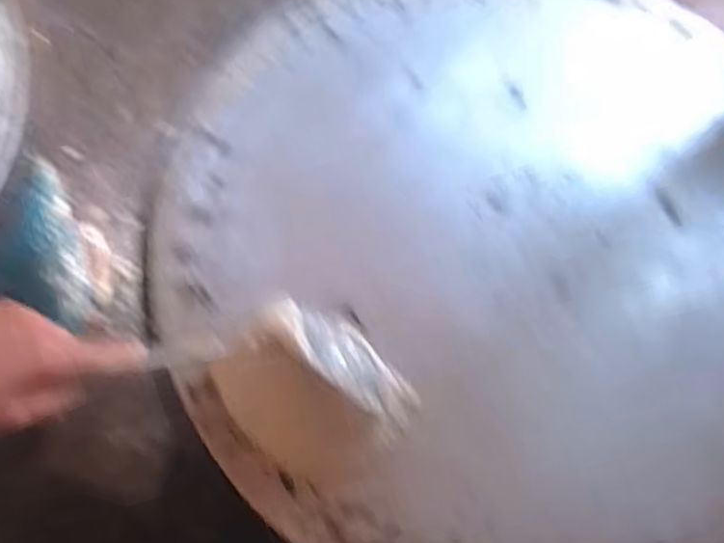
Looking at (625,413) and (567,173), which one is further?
(567,173)

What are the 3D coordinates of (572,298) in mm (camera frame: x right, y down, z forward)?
(170, 26, 643)

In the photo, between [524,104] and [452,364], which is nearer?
[452,364]

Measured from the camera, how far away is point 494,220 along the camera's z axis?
2.182ft

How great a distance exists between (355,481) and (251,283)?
0.606 ft

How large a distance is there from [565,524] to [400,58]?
0.429m

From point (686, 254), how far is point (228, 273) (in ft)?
1.283

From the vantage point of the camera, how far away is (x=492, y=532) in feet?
1.819

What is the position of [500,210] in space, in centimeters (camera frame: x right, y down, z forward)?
(11.5, -4.8, 67.0)

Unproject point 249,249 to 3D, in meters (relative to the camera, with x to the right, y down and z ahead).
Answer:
(-0.097, -0.017, 0.622)

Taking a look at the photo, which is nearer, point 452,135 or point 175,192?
point 175,192

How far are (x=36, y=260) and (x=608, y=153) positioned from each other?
62.7cm

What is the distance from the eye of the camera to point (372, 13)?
2.449 ft

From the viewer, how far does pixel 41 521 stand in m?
1.067

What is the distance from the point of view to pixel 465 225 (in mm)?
660

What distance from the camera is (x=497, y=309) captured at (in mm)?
628

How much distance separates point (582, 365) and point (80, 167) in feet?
3.848

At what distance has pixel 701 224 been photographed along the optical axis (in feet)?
2.297

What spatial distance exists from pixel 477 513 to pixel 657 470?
14.4cm

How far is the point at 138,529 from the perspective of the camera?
3.849ft

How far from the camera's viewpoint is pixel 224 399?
21.87 inches
